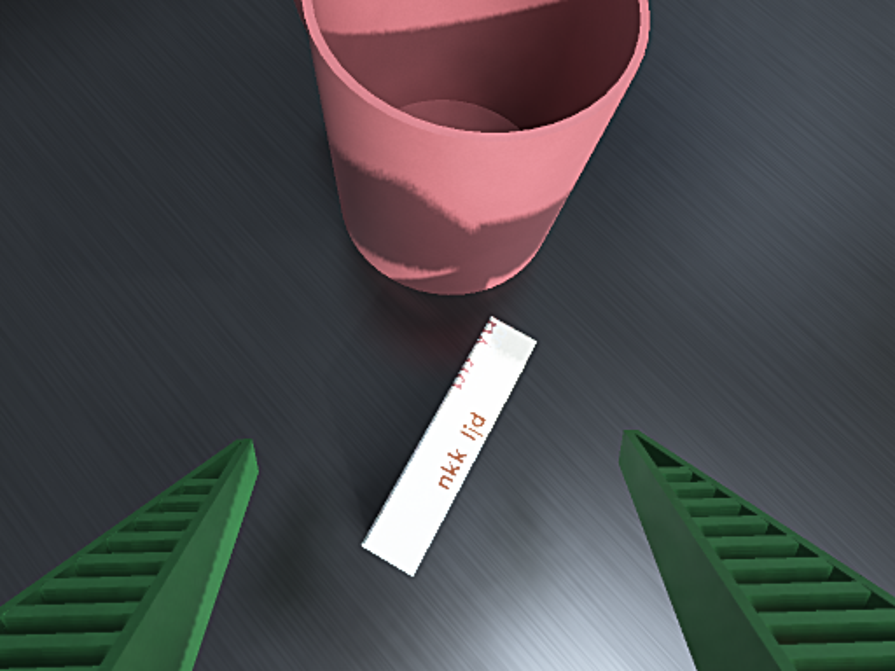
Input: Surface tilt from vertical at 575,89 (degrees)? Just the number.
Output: 0
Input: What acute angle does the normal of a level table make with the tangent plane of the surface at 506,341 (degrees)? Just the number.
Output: 90
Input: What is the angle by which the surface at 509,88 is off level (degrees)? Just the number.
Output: 90
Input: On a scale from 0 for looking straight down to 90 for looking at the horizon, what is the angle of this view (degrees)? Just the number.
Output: 18
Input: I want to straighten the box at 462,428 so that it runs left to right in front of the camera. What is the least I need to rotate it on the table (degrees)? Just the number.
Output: 61
